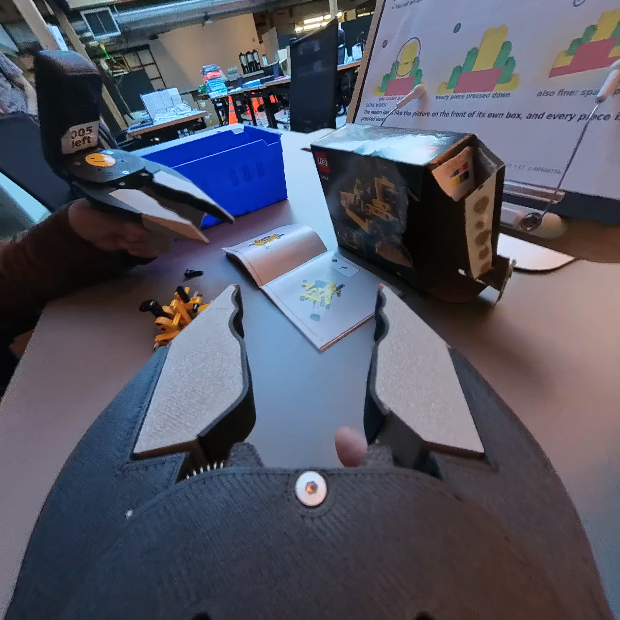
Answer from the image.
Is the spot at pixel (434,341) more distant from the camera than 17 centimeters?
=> no
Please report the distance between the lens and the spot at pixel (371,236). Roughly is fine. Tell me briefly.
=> 26 centimeters from the camera.
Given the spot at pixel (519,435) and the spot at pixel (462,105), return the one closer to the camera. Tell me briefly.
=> The spot at pixel (519,435) is closer to the camera.
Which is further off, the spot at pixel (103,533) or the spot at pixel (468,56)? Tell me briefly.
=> I think the spot at pixel (468,56).
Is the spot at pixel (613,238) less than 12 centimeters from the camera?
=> no
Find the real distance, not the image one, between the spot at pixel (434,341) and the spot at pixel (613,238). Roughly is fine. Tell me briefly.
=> roughly 17 centimeters
